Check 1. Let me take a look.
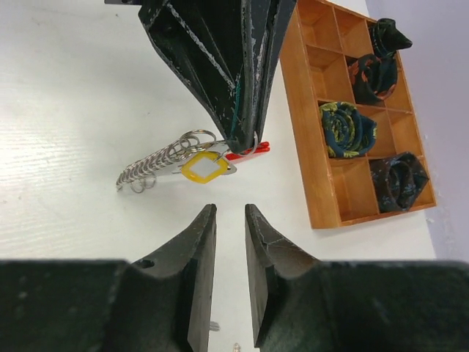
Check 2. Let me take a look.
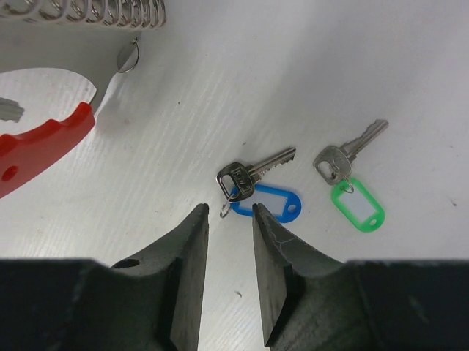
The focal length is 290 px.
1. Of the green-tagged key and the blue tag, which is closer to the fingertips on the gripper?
the blue tag
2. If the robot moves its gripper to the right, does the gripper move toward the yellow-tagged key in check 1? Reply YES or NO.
NO
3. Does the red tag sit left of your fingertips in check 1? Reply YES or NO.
NO
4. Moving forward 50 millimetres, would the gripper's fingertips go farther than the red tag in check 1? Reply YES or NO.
YES
